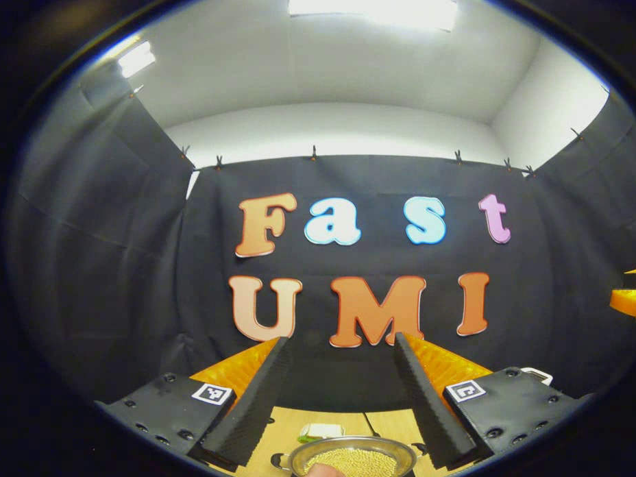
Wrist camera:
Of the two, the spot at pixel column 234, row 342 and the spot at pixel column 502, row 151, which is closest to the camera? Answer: The spot at pixel column 234, row 342.
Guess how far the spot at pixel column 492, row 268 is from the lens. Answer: 67.2 centimetres.
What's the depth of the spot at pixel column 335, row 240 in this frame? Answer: 85.8 centimetres.
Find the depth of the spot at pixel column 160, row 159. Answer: 81.6 centimetres.
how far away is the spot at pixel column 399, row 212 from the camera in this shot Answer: 87.2 centimetres.
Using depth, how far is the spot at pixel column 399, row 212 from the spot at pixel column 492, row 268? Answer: 49.6 centimetres.
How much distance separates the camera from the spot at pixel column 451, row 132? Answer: 237.1 centimetres.
